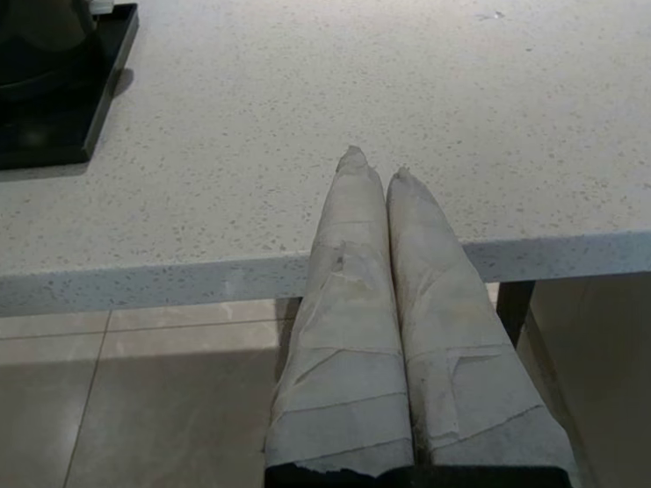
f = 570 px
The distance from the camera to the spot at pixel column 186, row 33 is 52.6 cm.
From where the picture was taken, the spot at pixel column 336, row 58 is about 47.7 cm away.
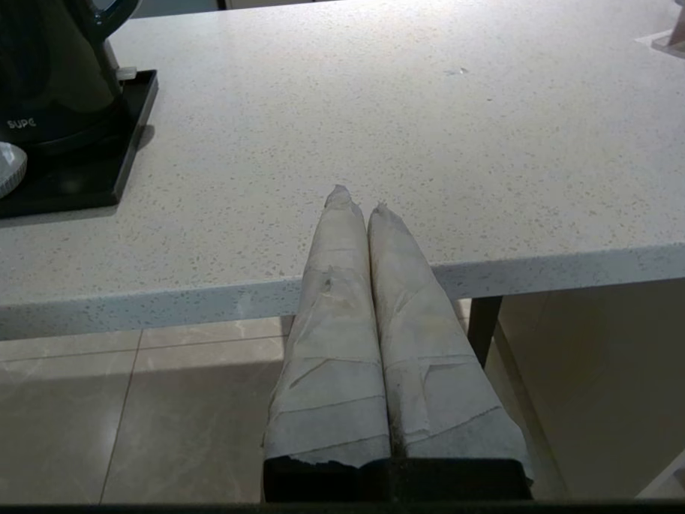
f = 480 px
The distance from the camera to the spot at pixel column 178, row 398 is 124.5 cm.
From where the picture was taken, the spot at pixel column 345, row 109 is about 48.6 cm away.
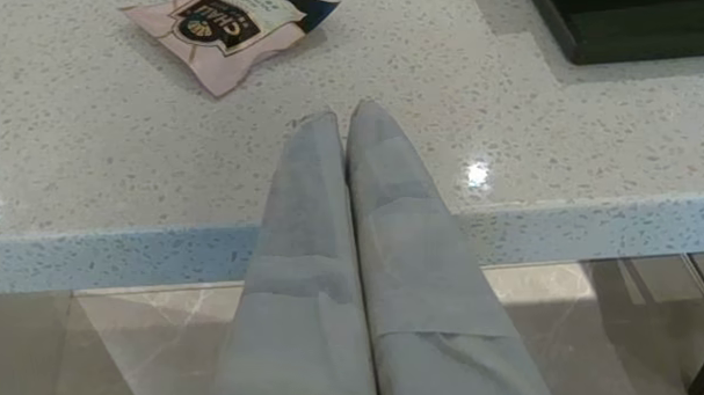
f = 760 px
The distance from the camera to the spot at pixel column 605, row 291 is 138.6 cm.
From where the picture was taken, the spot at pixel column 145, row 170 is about 31.8 cm away.
